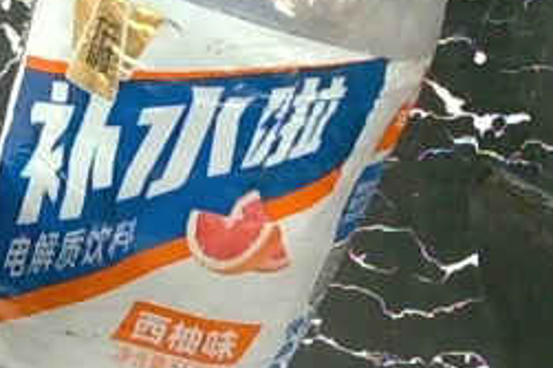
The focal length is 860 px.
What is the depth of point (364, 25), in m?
0.122
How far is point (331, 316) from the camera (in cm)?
46.7
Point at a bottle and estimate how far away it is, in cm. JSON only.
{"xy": [232, 38], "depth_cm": 11.9}
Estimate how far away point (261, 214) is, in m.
0.130
